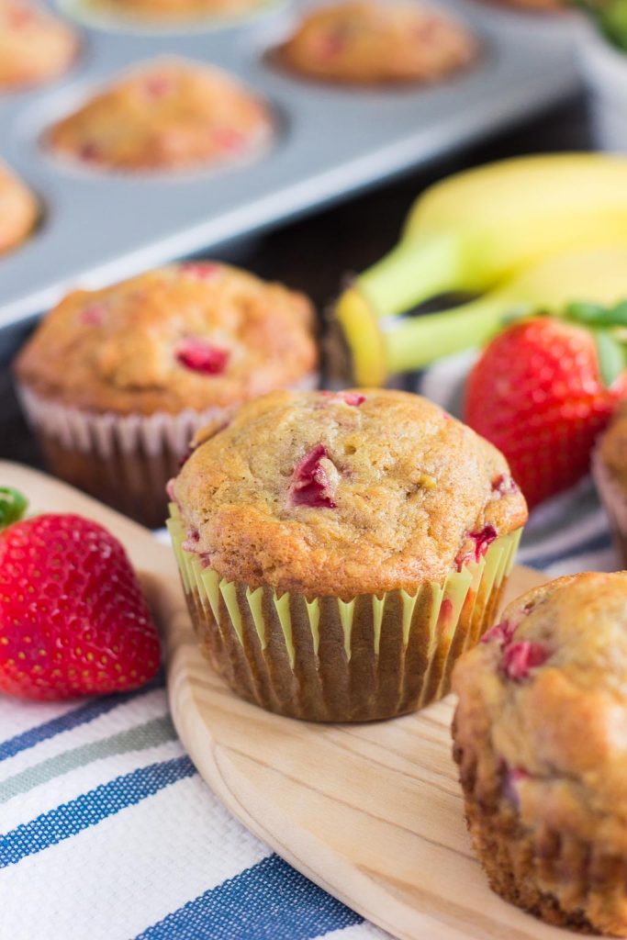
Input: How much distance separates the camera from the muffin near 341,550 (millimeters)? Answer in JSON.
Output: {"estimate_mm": 370}
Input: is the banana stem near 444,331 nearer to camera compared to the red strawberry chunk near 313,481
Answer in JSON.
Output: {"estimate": false}
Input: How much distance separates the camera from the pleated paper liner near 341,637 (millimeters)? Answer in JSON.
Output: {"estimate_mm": 379}
